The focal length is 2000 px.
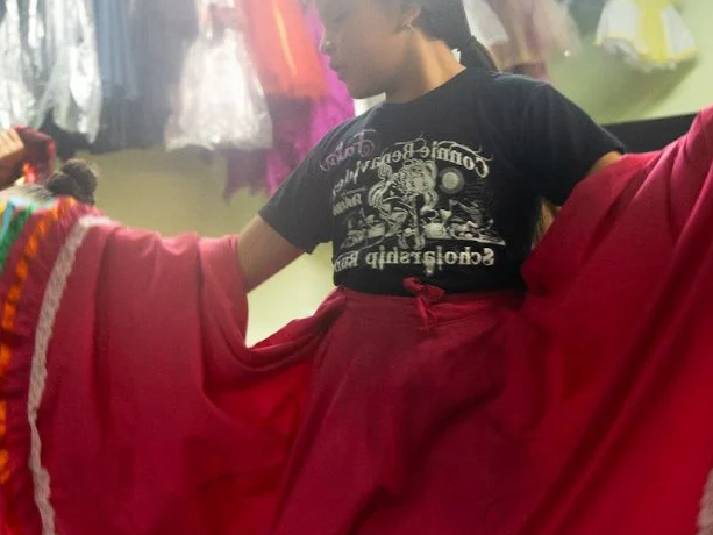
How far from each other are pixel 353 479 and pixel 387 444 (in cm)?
6

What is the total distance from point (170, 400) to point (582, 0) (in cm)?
552

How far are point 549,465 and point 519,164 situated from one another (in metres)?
0.41

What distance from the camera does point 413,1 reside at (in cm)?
280

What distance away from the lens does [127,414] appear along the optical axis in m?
2.78

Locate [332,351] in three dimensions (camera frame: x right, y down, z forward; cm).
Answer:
(-3, 11, 274)

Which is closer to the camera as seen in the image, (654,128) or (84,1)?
(84,1)

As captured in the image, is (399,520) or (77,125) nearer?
(399,520)

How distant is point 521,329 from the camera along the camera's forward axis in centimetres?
264

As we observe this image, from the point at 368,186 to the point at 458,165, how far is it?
14 cm

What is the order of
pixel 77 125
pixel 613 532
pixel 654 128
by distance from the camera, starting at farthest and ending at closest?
pixel 654 128 → pixel 77 125 → pixel 613 532

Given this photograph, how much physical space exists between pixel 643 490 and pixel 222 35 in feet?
13.9

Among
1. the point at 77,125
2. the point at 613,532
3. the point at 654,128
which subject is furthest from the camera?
the point at 654,128

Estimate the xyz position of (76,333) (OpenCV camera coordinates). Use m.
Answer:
(-0.39, 0.09, 2.79)

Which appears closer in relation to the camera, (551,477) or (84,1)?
(551,477)

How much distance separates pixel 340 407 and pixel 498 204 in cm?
34

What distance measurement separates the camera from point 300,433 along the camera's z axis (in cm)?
269

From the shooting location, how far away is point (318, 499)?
260 cm

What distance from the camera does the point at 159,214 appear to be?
705 centimetres

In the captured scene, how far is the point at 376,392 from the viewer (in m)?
2.63

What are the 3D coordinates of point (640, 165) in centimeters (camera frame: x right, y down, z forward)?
(37, -13, 263)

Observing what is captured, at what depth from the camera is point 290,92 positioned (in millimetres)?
6636

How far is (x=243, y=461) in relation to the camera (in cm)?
274
